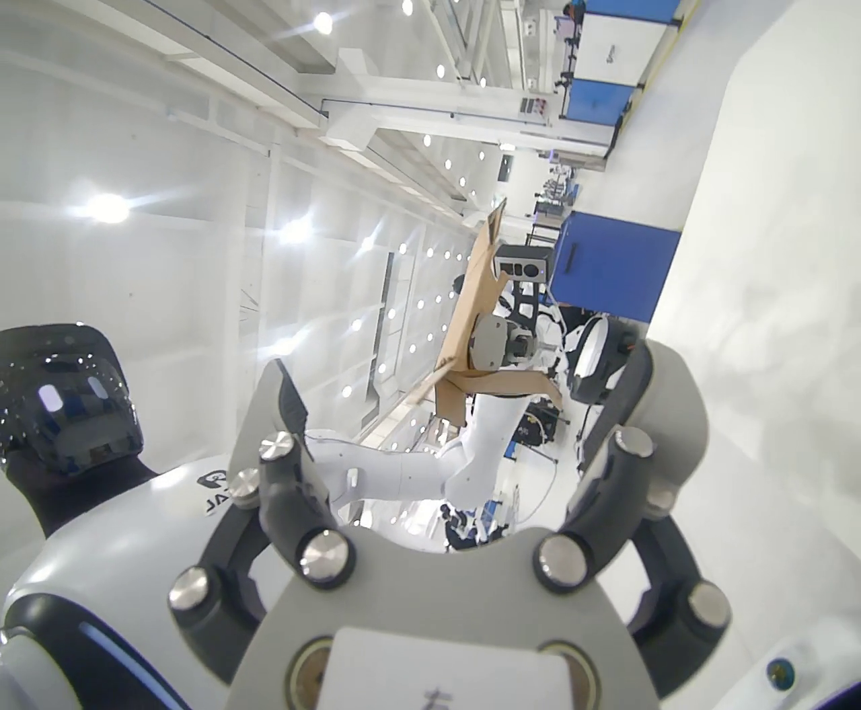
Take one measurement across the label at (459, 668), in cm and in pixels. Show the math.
True size ≈ 3.4 cm
Edge pixels: (326, 668), (567, 668)
Apparent size = 567 − 326 = 241 px
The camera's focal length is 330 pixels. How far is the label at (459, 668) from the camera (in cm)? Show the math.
Distance = focal length × true size ÷ apparent size = 330 × 3.4 ÷ 241 = 4.7 cm
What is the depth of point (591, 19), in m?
3.55
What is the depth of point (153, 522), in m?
0.27
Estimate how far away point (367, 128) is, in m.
4.62
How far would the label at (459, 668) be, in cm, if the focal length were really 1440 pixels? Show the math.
Distance = focal length × true size ÷ apparent size = 1440 × 3.4 ÷ 241 = 20.3 cm
